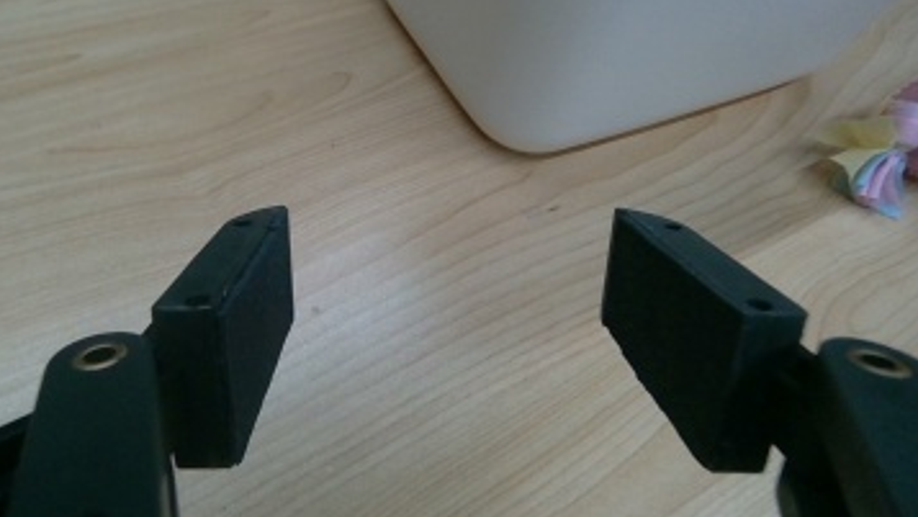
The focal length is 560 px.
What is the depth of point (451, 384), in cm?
20.2
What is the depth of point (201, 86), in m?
0.266
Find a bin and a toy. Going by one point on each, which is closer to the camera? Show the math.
Bin: pixel (623, 24), depth: about 20.1 cm
Toy: pixel (888, 160), depth: about 27.2 cm
Depths: 20.1 < 27.2
Answer: bin
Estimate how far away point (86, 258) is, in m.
0.209
